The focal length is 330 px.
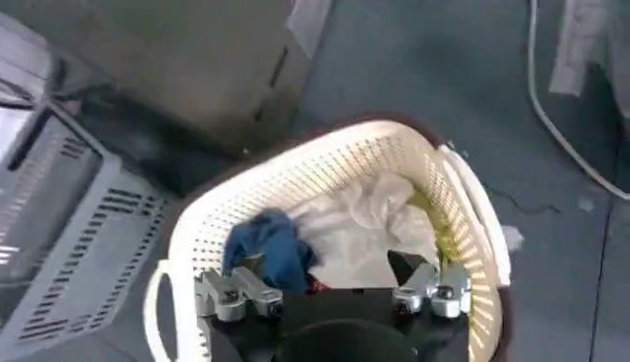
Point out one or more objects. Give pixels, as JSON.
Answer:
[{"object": "white laundry basket", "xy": [335, 167]}]

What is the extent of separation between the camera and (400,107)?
2.158 ft

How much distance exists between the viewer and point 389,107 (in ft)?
2.20
